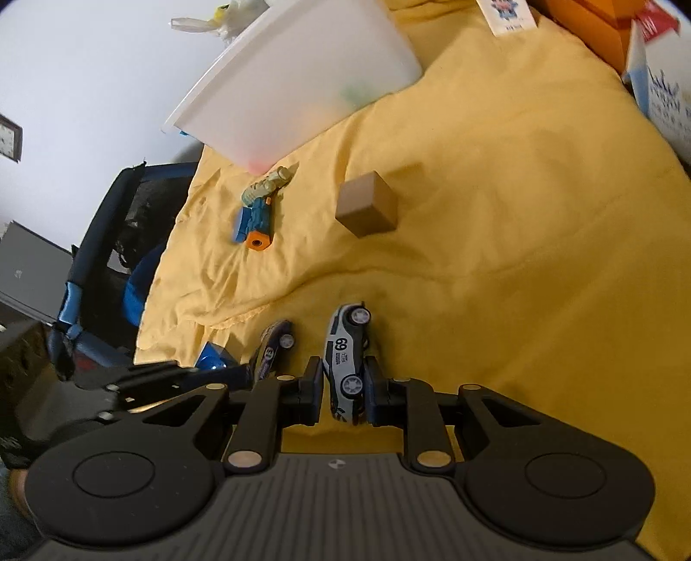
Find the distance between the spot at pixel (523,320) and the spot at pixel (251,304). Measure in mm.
200 millimetres.
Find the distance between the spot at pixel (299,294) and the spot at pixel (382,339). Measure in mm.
79 millimetres.
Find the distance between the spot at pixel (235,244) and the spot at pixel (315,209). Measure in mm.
109 millimetres.
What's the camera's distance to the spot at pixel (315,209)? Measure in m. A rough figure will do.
0.25 metres.
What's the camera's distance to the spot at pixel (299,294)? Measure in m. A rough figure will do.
0.22 metres.
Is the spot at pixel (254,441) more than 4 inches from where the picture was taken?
Nope.
